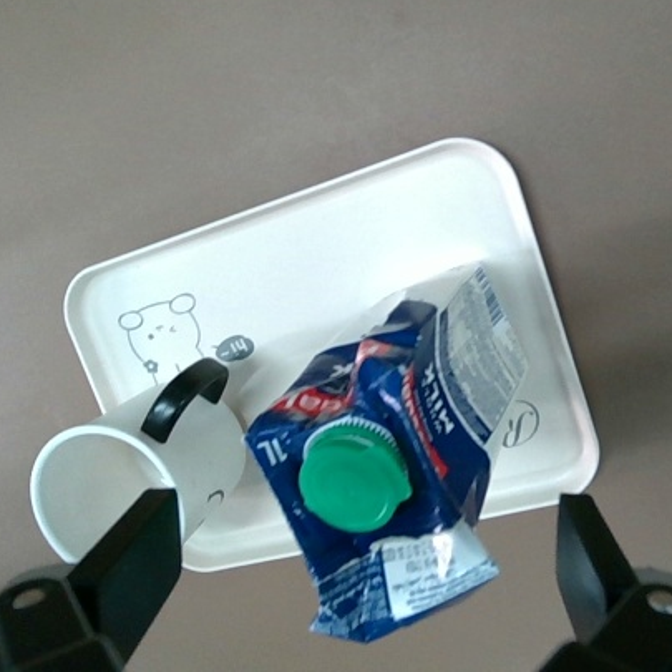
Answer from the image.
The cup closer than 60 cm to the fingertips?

yep

